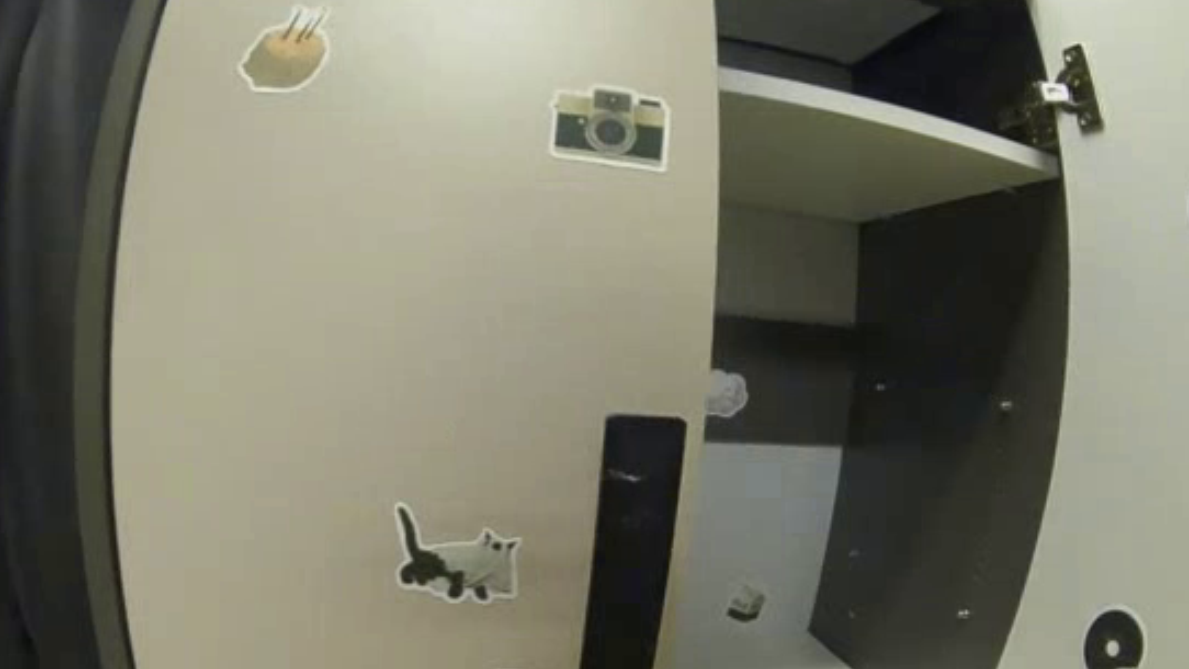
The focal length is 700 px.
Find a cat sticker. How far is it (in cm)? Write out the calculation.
Position in the image: (457, 567)
Edge pixels: (403, 546), (515, 576)
Apparent span = √((515 - 403)² + (576 - 546)²) = 116 px
Physical span ≈ 4.9 cm
Depth = focal length × physical span / apparent span = 700 × 4.9 / 116 = 29.6 cm
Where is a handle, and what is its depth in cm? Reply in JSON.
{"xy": [641, 457], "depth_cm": 24.7}
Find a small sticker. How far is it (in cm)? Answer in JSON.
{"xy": [290, 51], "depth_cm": 25.3}
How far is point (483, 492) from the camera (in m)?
0.282
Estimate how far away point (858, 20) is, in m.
0.424
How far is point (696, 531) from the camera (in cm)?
58.6
